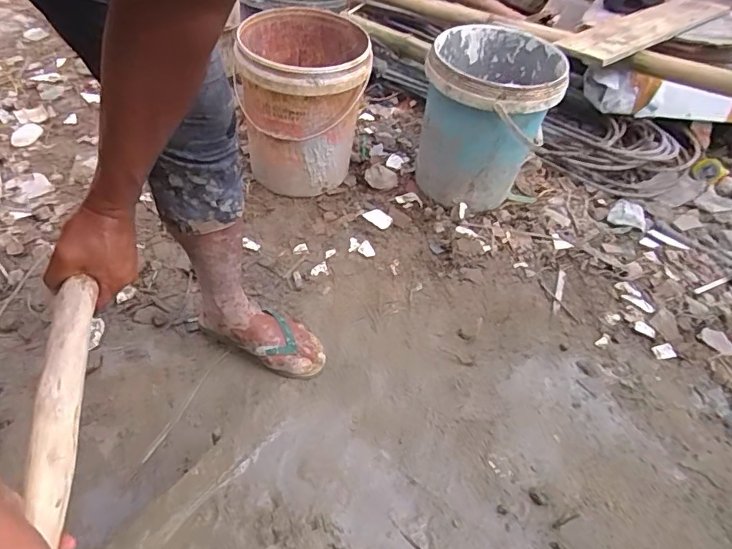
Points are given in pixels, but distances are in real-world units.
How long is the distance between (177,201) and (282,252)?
47.1cm

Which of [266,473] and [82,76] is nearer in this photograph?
[266,473]

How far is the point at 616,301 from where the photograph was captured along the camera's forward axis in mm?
1151

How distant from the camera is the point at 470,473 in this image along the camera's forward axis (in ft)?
2.675

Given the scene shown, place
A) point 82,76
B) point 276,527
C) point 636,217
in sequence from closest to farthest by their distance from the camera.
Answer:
point 276,527
point 636,217
point 82,76

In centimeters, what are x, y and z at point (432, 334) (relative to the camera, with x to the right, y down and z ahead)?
(12.9, 11.8, 100.7)

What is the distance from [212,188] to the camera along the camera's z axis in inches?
26.92

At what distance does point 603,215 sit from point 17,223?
1426 mm

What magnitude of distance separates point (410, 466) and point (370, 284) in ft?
1.331

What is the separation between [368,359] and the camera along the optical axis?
952mm

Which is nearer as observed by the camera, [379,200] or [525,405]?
[525,405]

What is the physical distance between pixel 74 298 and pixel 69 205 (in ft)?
2.787

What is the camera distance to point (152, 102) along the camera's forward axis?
0.442 m

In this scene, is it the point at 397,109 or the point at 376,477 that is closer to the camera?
the point at 376,477

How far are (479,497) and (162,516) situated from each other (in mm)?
463

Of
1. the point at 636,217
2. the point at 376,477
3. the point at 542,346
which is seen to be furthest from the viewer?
the point at 636,217

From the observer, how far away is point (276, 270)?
110.0 centimetres

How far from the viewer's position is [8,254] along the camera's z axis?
104.1cm

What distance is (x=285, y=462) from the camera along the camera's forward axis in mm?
660

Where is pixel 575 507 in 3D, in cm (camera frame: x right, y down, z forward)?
(31.7, 35.4, 79.5)

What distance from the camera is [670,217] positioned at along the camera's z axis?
1.419 m

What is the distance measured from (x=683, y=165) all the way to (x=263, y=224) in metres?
1.184

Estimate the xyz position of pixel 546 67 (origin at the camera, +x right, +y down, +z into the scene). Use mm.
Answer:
(413, -479, 1178)
